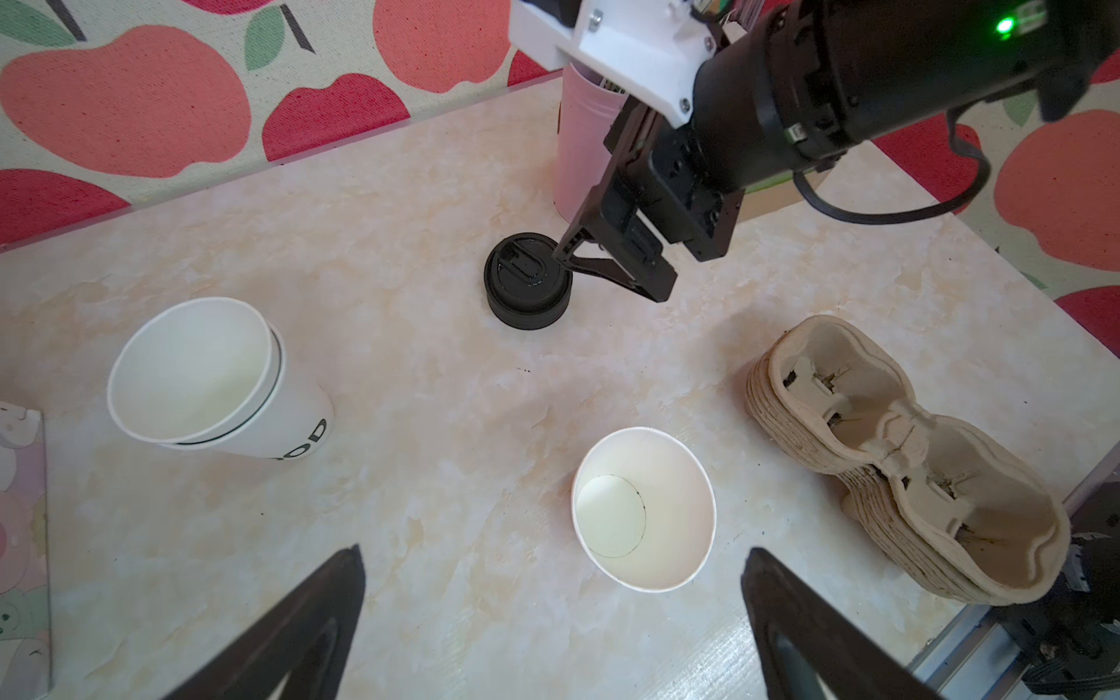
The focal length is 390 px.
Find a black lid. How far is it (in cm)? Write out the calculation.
Location: (527, 280)
Opposite edges: (504, 239), (549, 324)
Apparent size = sqrt((549 - 504)^2 + (324 - 239)^2) = 96 px
Actual size: about 9.4 cm
Distance = focal length * actual size / apparent size = 390 * 9.4 / 96 = 38.2 cm
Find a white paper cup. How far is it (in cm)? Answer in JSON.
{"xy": [643, 499], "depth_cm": 33.7}
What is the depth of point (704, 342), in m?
0.412
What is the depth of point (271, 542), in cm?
31.1
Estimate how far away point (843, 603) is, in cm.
32.0
